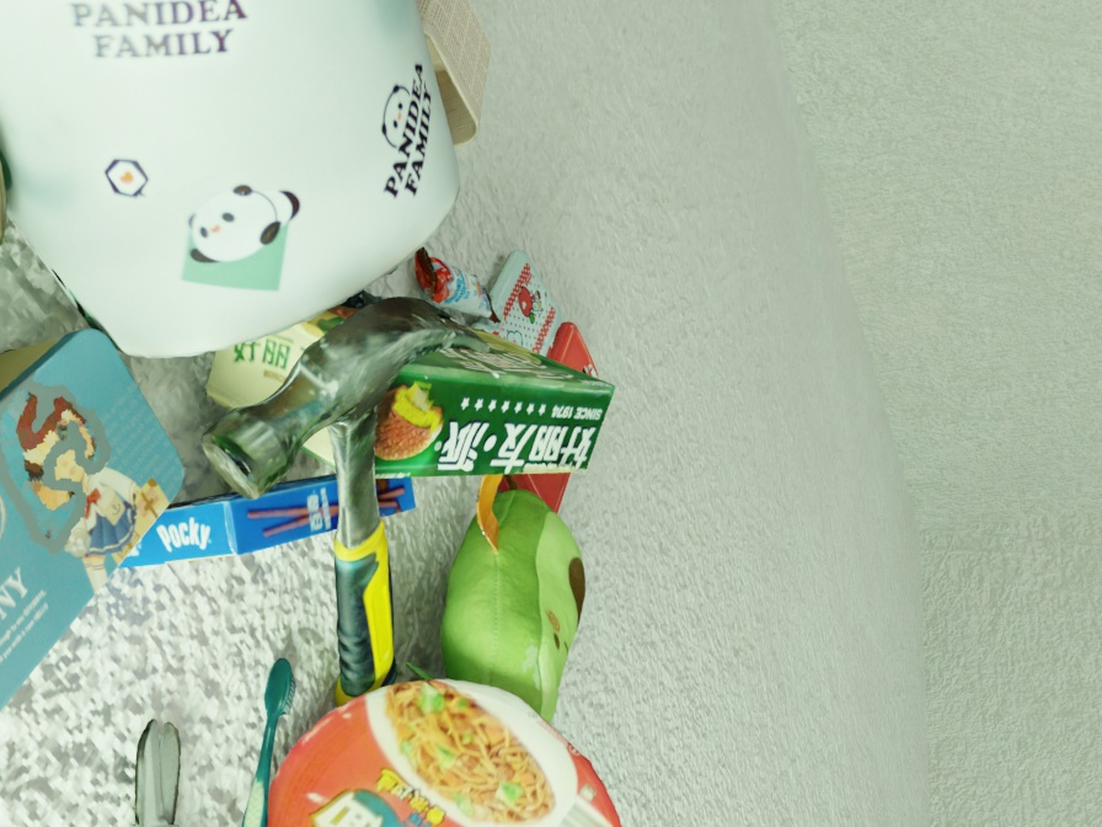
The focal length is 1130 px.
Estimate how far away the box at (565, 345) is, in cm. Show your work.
Endpoints: (525, 253), (551, 509)
Actual span ≈ 21.0 cm
Apparent span = √((551 − 525)² + (509 − 253)²) = 257 px
Depth = focal length × actual span / apparent span = 1130 × 21.0 / 257 = 92.3 cm
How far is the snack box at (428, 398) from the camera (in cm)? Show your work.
Endpoints: (211, 367), (598, 434)
Actual span ≈ 22.6 cm
Apparent span = √((598 − 211)² + (434 − 367)²) = 393 px
Depth = focal length × actual span / apparent span = 1130 × 22.6 / 393 = 65.0 cm
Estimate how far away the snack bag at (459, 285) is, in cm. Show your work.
Endpoints: (414, 266), (494, 314)
Actual span ≈ 7.0 cm
Apparent span = √((494 − 414)² + (314 − 266)²) = 93 px
Depth = focal length × actual span / apparent span = 1130 × 7.0 / 93 = 85.1 cm
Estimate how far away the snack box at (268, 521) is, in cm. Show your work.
Endpoints: (126, 555), (415, 497)
Actual span ≈ 14.5 cm
Apparent span = √((415 − 126)² + (555 − 497)²) = 295 px
Depth = focal length × actual span / apparent span = 1130 × 14.5 / 295 = 55.5 cm
